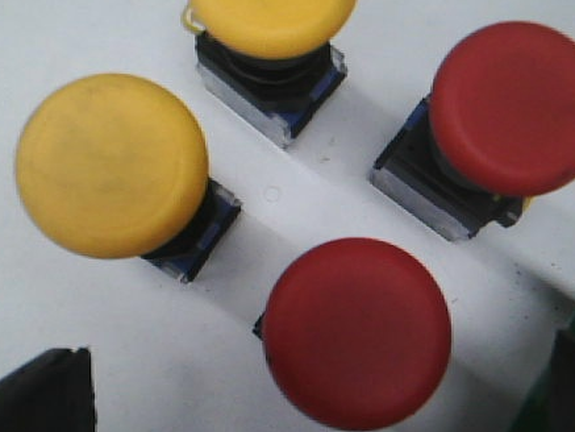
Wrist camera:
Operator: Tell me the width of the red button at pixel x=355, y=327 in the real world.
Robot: Approximately 3.8 cm.
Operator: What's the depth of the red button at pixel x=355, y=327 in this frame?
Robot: Approximately 12.8 cm.
